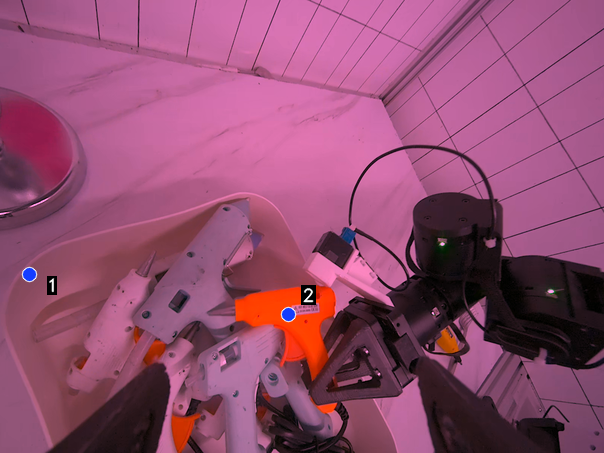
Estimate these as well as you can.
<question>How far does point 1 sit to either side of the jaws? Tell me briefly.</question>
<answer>Maybe 19.7 cm left.</answer>
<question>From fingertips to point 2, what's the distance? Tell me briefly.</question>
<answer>Estimated at 13.4 cm.</answer>
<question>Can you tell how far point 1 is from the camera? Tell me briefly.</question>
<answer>About 19.3 cm.</answer>
